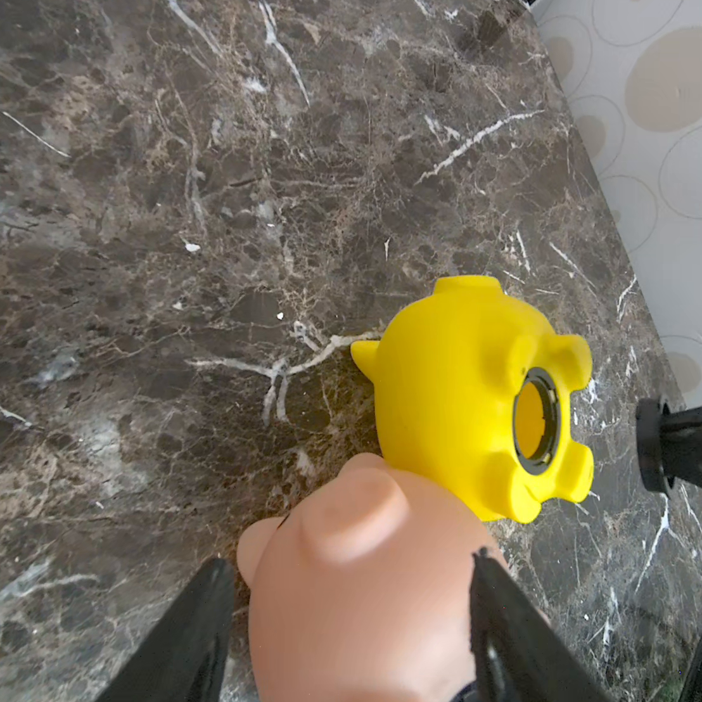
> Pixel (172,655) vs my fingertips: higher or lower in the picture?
lower
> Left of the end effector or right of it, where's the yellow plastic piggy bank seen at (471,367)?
right
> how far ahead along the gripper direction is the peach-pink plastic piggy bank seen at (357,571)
2.6 cm
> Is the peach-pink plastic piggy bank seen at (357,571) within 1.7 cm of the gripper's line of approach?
no
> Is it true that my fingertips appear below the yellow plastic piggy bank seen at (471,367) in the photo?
yes
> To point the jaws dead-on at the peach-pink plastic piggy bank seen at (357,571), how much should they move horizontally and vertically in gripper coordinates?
right 0.3 cm; down 3.3 cm
